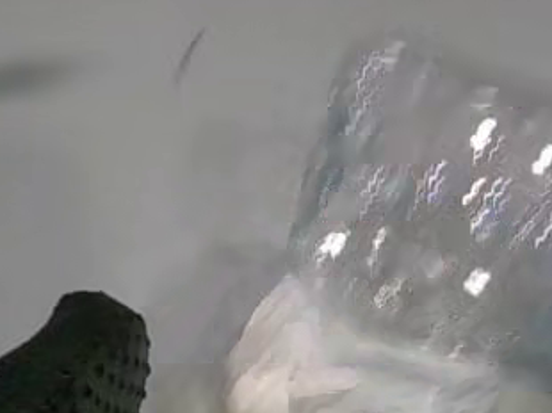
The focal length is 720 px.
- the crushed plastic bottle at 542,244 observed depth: 12.2 cm
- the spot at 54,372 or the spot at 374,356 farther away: the spot at 374,356
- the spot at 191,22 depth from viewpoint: 24.6 cm
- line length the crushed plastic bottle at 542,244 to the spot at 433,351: 2.7 cm
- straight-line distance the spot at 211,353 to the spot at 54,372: 7.3 cm
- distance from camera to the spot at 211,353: 14.5 cm
